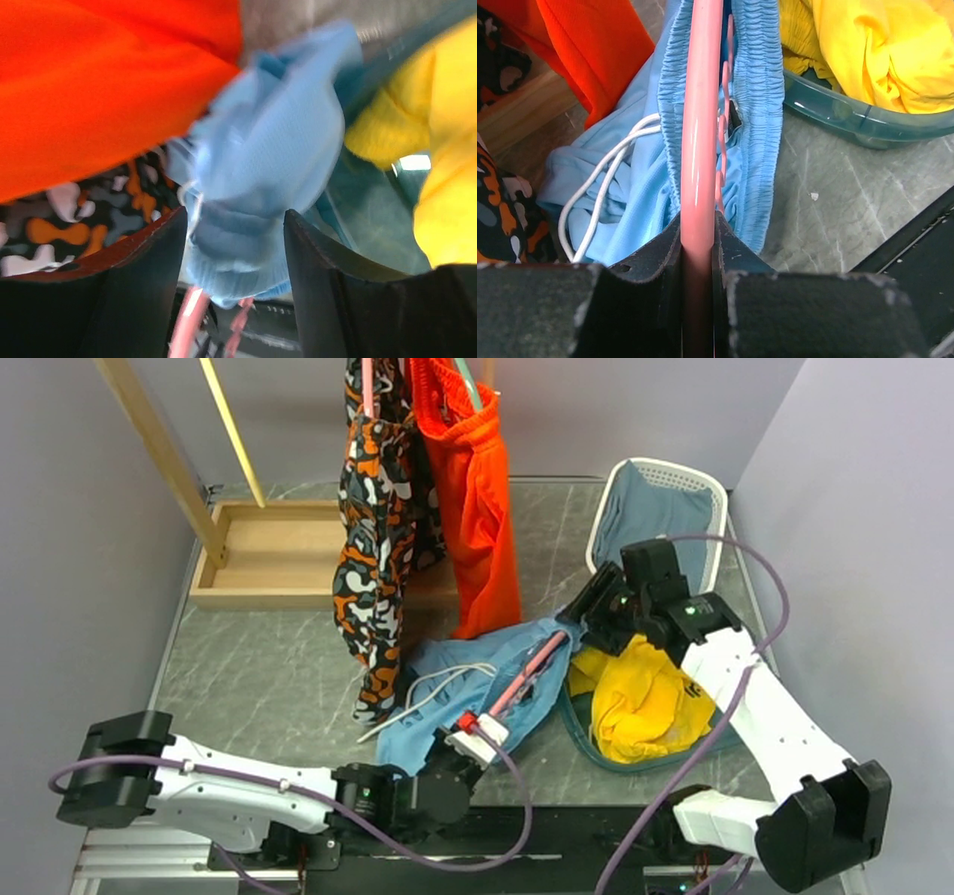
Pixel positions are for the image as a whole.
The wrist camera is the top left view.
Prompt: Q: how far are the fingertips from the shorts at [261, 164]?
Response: Around 0.029 m, I'd say.

